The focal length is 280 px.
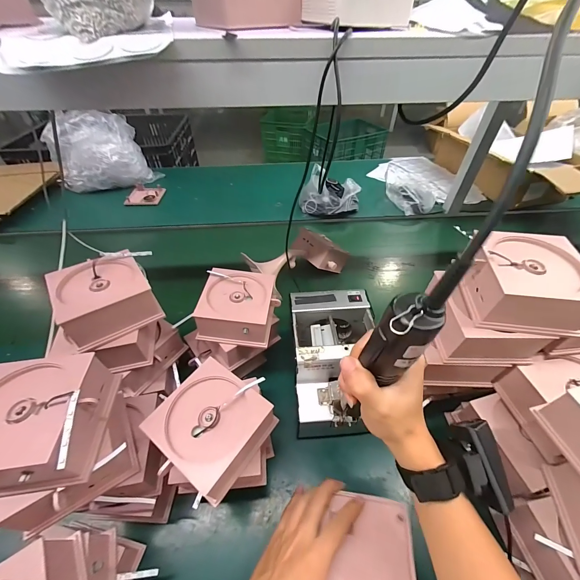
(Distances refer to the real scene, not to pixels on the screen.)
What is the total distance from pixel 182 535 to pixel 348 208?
805 mm

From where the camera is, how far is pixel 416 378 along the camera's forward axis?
26.5 cm

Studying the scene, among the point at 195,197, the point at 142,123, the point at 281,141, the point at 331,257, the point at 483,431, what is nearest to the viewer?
the point at 483,431

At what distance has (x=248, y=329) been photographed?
16.11 inches

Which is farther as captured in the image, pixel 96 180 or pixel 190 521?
pixel 96 180

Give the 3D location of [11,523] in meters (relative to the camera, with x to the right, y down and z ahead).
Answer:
(-0.248, 0.207, 0.250)

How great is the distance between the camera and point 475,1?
0.377 metres

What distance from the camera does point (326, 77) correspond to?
0.937 feet

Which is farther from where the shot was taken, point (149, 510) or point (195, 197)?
point (195, 197)

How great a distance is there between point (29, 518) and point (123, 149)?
98.8 centimetres

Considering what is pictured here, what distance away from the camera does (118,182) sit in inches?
37.50

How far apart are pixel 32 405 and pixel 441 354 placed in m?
0.440

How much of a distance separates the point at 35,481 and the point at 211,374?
16.9 cm

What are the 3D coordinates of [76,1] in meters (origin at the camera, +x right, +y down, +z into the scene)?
(-0.189, -0.256, 0.250)

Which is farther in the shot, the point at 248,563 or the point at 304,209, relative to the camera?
the point at 304,209

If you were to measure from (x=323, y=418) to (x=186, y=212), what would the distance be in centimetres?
85.5

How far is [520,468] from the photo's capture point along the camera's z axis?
322 mm

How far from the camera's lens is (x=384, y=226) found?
35.66 inches

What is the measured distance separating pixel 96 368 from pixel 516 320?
447 mm

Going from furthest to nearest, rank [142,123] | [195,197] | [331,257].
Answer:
[142,123] → [195,197] → [331,257]

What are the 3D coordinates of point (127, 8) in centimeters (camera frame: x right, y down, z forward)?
(-15.5, -26.9, 26.9)

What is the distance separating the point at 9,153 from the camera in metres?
1.123

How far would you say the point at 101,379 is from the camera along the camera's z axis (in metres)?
0.301
